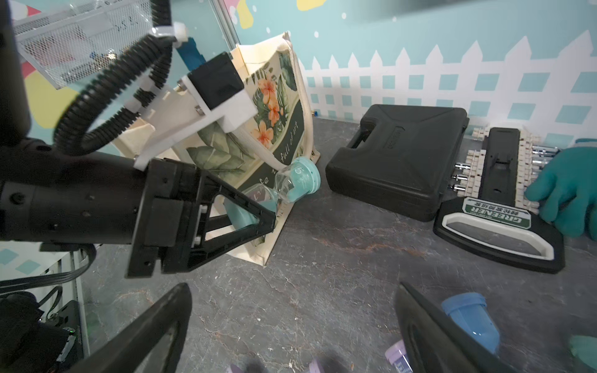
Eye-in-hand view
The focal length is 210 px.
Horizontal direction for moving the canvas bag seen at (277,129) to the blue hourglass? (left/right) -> Right
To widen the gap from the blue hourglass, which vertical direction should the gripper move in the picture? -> Up
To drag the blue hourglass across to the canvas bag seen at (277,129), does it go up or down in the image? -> Up
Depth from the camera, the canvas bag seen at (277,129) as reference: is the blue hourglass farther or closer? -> Closer
